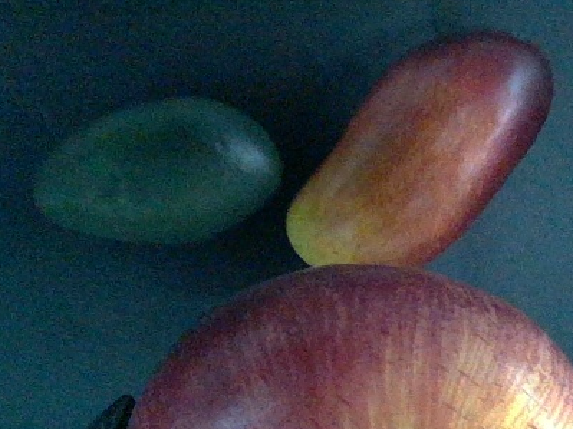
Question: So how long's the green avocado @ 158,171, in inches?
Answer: 3.8 in

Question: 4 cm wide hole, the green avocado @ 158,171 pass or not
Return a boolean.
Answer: False

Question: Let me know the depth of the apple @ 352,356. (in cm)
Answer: 6.6 cm

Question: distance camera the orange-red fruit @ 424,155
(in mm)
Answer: 207 mm

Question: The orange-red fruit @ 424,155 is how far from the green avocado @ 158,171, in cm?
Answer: 9.8 cm

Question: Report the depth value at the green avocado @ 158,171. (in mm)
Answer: 214 mm

